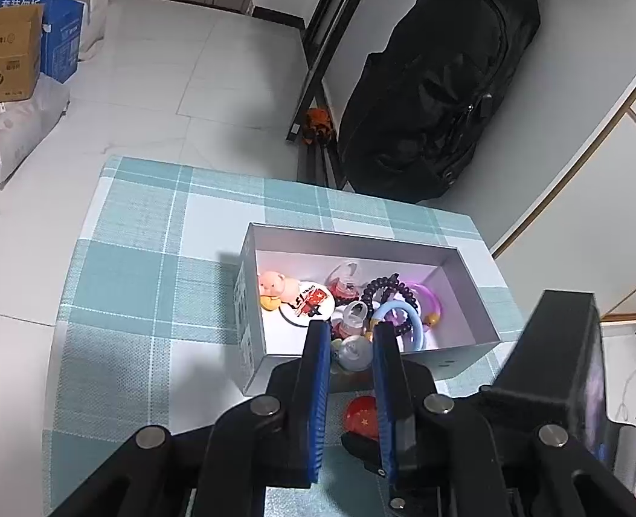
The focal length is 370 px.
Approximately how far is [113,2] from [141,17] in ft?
1.09

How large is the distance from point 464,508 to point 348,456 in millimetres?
197

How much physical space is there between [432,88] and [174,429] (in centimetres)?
51.1

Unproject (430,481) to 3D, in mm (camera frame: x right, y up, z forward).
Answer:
(22, -46, 64)

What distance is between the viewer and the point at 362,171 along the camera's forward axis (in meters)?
0.63

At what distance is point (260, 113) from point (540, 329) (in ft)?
4.22

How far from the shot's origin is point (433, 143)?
0.53 meters

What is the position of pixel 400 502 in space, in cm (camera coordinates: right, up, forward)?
(3.9, -12.3, 15.4)

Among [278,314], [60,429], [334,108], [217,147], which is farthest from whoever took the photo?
[334,108]

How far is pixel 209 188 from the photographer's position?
33.6cm

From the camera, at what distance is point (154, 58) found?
4.156ft

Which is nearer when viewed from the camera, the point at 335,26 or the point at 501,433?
the point at 501,433

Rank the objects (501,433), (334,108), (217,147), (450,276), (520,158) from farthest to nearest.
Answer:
(334,108), (217,147), (520,158), (450,276), (501,433)

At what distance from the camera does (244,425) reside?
0.07 meters

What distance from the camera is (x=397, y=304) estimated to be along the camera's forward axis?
28.4 centimetres

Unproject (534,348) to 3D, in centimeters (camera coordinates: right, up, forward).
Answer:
(8.6, -3.7, 12.8)

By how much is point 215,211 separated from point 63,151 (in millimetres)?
820

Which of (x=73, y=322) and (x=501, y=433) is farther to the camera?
(x=73, y=322)

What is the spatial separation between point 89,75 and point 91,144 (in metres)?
0.44

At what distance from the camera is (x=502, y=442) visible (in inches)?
2.65

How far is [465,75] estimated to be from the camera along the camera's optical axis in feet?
1.44

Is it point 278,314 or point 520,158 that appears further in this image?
point 520,158

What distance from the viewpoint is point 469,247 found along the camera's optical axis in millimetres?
428
